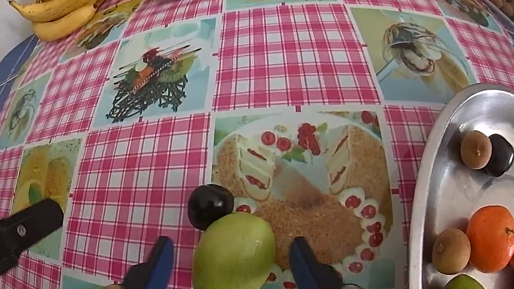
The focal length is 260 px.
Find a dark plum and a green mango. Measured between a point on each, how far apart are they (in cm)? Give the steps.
Dark plum: pixel (210, 206), depth ~ 13.5 cm
Green mango: pixel (233, 261), depth ~ 11.0 cm
Offset in the image plane ~ 2.5 cm
Depth offset = 13.5 - 11.0 = 2.5 cm
Total distance = sqrt(offset in the image plane**2 + depth offset**2) = sqrt(2.5**2 + 2.5**2) = 3.5 cm
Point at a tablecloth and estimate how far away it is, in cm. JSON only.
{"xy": [285, 57], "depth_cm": 18.5}
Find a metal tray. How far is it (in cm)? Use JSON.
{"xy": [435, 157], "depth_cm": 10.3}
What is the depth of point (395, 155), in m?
0.139
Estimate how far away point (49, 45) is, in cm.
33.8
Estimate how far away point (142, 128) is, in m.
0.194
